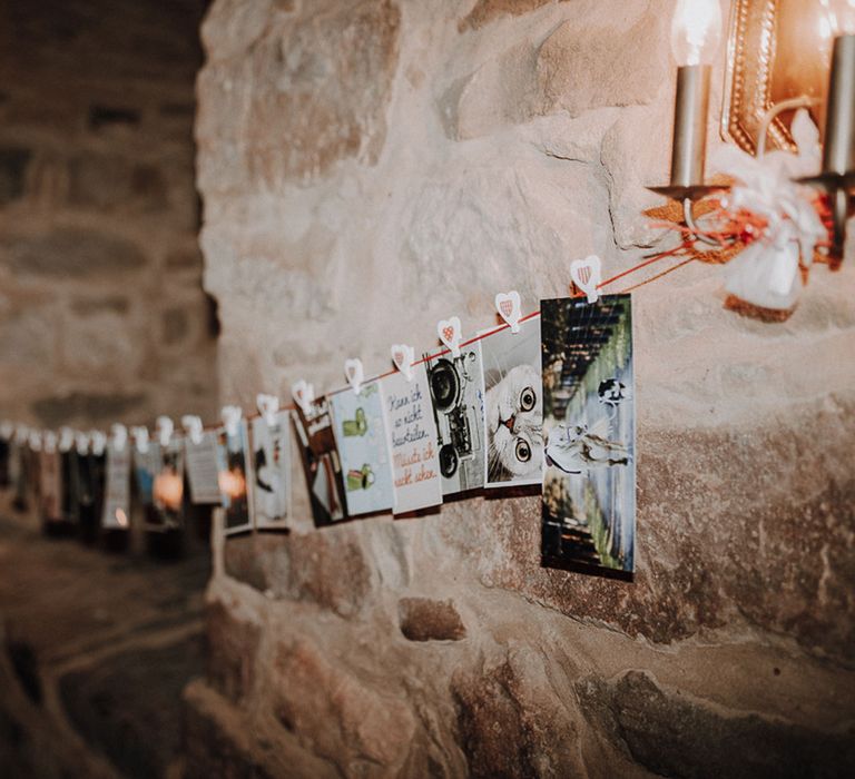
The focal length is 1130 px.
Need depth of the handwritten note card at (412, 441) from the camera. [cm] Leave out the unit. 107.4
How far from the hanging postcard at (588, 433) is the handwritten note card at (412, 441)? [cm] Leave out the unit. 20.3
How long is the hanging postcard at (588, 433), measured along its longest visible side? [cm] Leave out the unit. 22.2
